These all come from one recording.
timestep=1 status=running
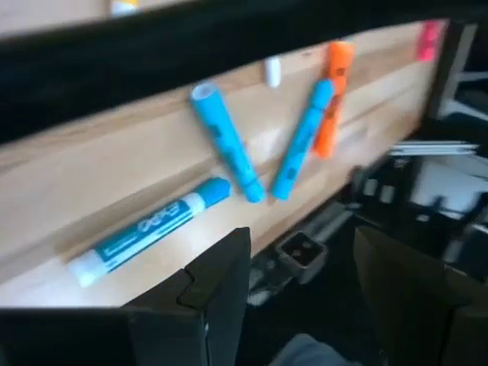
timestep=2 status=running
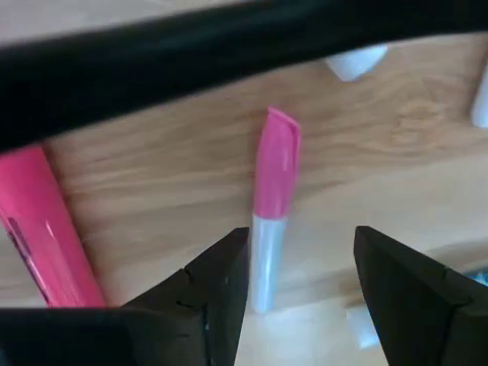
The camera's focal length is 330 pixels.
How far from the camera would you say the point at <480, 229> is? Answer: 14 cm
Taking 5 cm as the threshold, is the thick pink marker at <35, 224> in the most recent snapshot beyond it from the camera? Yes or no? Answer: Yes
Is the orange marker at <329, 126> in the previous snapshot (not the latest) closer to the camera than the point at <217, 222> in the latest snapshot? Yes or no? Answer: No
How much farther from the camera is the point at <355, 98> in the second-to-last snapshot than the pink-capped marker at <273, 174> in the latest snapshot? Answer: 27 cm
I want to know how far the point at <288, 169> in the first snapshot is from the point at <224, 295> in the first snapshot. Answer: 25 cm
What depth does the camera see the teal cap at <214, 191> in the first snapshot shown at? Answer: 25 cm
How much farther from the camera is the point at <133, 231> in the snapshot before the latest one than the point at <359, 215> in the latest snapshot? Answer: 9 cm
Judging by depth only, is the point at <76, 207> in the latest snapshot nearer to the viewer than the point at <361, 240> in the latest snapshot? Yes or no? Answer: No
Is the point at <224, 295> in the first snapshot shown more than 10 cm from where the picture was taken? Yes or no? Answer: No
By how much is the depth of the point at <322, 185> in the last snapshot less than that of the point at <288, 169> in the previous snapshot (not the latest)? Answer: 19 cm
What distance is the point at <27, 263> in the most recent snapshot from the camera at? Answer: 11 cm
